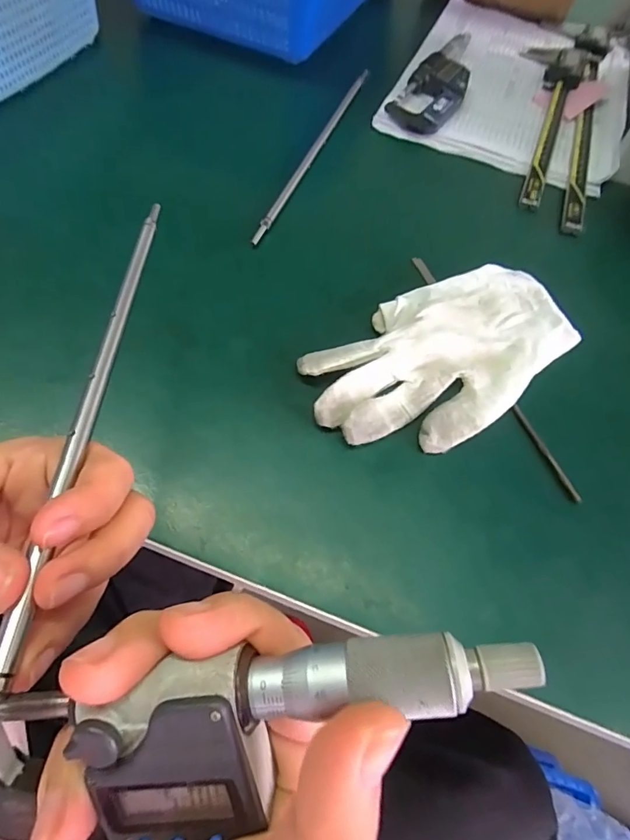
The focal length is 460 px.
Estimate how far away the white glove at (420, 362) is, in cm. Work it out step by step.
Edges: (320, 427), (539, 282)
Real span ≈ 16.4 cm
Span in pixels = √((539 − 320)² + (427 − 282)²) = 263 px
Depth = focal length × real span ÷ span in pixels = 460 × 16.4 ÷ 263 = 28.7 cm
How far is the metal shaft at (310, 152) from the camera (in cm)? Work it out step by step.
Edges: (368, 70), (251, 245)
Real span ≈ 18.4 cm
Span in pixels = √((368 − 251)² + (245 − 70)²) = 211 px
Depth = focal length × real span ÷ span in pixels = 460 × 18.4 ÷ 211 = 40.1 cm
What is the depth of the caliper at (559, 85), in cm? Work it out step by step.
Edges: (542, 49), (537, 207)
Real span ≈ 15.5 cm
Span in pixels = √((542 − 537)² + (207 − 49)²) = 158 px
Depth = focal length × real span ÷ span in pixels = 460 × 15.5 ÷ 158 = 45.1 cm
